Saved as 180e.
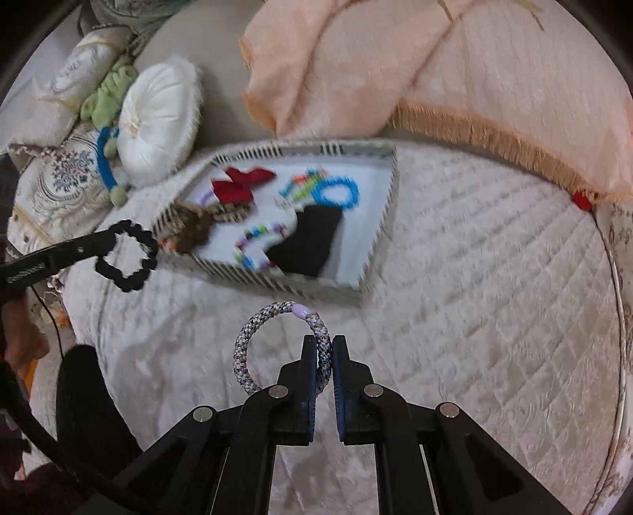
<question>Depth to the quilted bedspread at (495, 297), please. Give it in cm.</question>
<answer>18.0</answer>
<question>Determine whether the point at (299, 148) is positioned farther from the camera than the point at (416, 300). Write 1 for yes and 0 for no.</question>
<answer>1</answer>
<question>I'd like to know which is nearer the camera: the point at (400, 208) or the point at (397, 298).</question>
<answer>point at (397, 298)</answer>
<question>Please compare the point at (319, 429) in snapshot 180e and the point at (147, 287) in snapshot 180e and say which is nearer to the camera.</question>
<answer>point at (319, 429) in snapshot 180e</answer>
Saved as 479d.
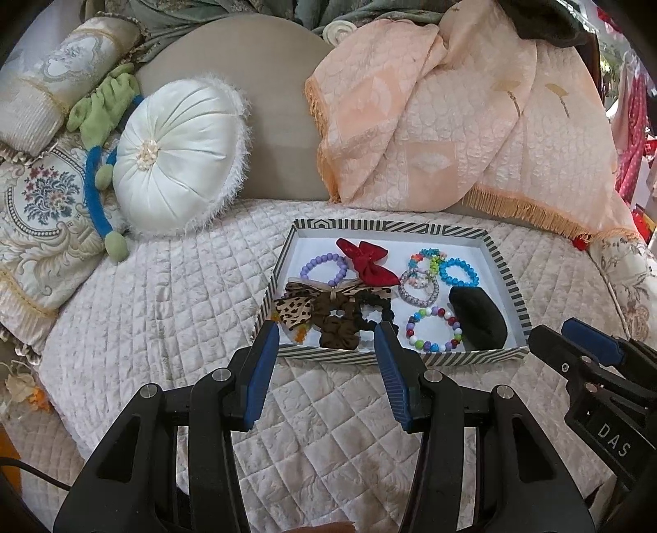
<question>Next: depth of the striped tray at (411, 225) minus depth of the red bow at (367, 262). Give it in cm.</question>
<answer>6.8</answer>
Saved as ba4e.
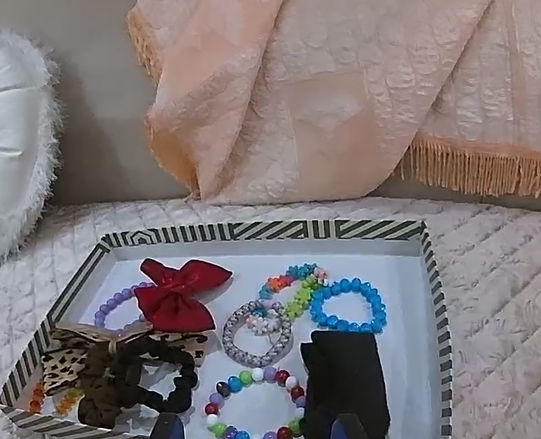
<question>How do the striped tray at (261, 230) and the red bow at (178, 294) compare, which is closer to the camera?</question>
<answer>red bow</answer>
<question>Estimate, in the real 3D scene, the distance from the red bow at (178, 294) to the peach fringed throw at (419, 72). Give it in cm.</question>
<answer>30.4</answer>
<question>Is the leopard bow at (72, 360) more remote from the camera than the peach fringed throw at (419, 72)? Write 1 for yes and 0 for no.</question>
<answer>0</answer>
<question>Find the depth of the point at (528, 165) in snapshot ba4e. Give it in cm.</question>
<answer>39.2</answer>
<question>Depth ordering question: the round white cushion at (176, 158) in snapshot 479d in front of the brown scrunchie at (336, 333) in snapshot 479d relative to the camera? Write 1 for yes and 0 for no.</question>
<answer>0</answer>
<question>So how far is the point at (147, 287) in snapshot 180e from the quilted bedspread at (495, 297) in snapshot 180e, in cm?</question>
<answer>41.4</answer>
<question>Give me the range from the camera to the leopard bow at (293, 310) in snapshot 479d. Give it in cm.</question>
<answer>30.0</answer>
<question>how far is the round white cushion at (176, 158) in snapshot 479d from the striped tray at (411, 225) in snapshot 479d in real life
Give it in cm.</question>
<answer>44.9</answer>
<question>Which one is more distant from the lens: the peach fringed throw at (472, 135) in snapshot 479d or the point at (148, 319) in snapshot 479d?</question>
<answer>peach fringed throw at (472, 135) in snapshot 479d</answer>
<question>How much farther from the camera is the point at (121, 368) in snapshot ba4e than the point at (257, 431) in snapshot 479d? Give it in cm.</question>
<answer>8.9</answer>
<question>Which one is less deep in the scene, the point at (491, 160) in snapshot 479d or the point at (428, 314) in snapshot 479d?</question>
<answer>point at (428, 314) in snapshot 479d</answer>
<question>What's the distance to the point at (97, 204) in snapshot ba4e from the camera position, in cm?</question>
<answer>64.5</answer>
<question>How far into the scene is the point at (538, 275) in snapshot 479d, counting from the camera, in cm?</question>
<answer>32.4</answer>
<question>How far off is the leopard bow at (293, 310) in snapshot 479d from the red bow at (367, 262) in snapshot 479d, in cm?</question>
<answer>10.9</answer>
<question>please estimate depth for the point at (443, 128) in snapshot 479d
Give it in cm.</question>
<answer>37.5</answer>
